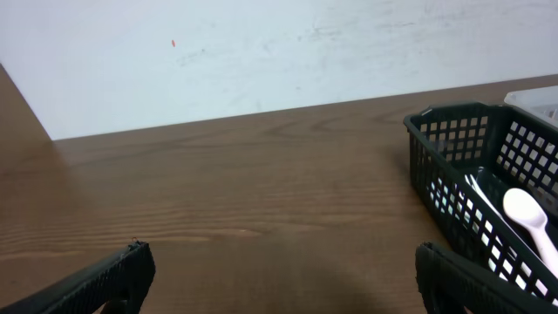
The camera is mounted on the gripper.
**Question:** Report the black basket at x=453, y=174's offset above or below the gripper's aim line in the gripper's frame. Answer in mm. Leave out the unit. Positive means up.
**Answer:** -43

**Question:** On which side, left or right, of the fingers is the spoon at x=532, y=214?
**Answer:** right

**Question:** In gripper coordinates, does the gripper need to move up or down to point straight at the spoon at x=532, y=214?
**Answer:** down

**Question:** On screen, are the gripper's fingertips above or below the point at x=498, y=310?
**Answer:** above

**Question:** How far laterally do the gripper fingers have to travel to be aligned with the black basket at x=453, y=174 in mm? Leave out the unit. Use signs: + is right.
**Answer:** 143

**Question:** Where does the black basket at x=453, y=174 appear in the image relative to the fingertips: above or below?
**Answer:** above

